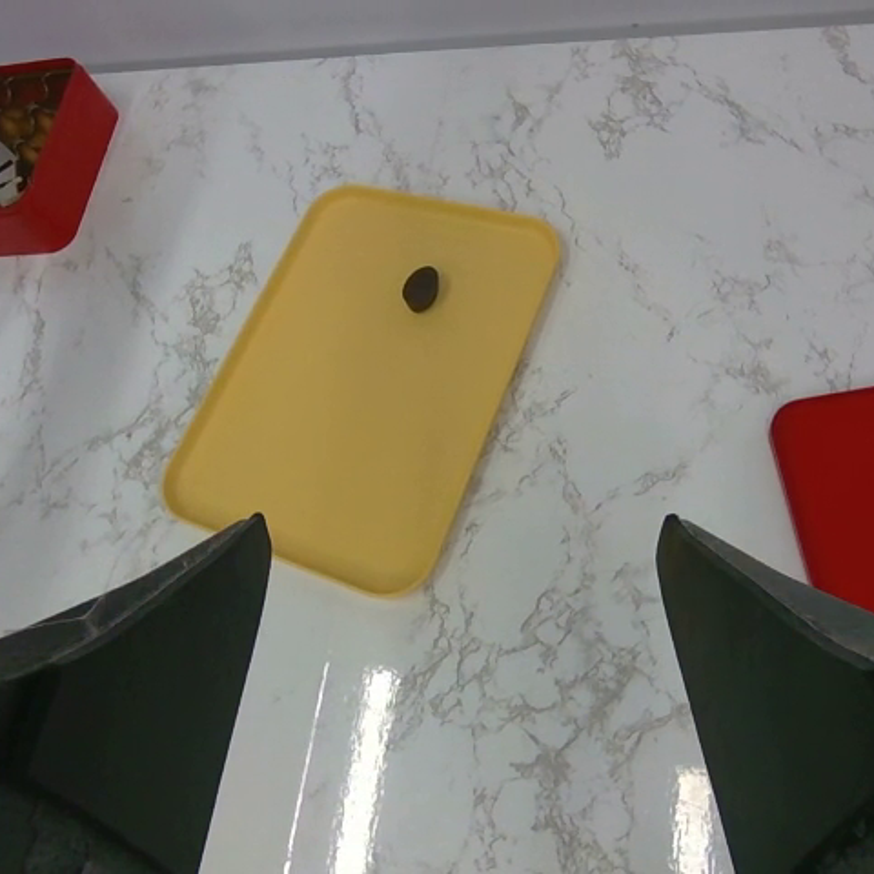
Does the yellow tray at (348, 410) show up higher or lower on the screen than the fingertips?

The yellow tray at (348, 410) is higher in the image.

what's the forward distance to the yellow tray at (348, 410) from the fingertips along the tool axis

Around 27.4 centimeters to go.

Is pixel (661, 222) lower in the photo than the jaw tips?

No.

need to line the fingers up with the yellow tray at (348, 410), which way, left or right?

It's left for the yellow tray at (348, 410).

